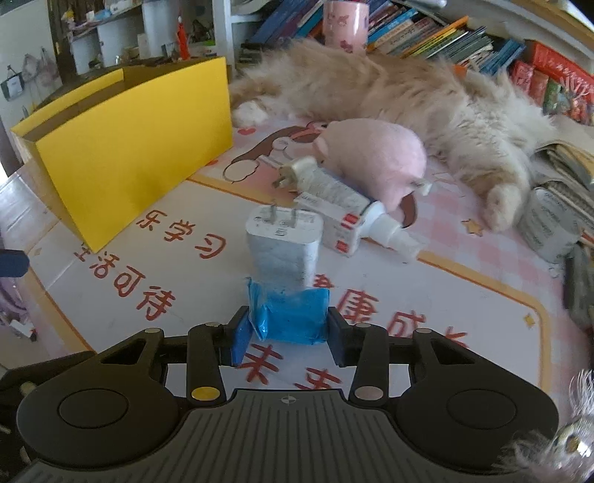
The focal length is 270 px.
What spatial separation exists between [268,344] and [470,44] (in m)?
0.60

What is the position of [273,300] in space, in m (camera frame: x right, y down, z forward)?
(-0.006, 0.024, 0.126)

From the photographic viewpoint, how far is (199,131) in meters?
0.27

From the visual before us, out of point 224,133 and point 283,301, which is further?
point 224,133

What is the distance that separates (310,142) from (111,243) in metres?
0.26

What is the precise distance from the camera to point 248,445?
4.1cm

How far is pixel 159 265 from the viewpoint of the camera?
0.665 ft

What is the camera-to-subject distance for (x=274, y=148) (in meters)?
0.32

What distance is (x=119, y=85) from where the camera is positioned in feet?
1.09

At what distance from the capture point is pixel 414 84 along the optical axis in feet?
0.91

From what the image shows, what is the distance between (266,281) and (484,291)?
0.17 m

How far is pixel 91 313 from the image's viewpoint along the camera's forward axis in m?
0.17

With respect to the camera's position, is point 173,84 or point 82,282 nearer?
point 82,282

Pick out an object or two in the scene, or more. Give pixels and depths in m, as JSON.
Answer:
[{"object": "fluffy cat", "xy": [408, 97], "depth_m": 0.278}, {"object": "printed desk mat", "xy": [464, 308], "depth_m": 0.173}, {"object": "pink plush", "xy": [375, 160], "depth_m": 0.206}, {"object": "small white plug", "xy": [297, 171], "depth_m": 0.239}, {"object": "white charger", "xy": [284, 245], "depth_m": 0.156}, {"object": "small carton", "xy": [334, 223], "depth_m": 0.195}]

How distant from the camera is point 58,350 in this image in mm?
146

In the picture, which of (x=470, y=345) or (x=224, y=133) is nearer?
(x=470, y=345)

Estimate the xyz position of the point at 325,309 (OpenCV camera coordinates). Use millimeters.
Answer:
(17, 28, 123)

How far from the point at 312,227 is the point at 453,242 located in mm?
148
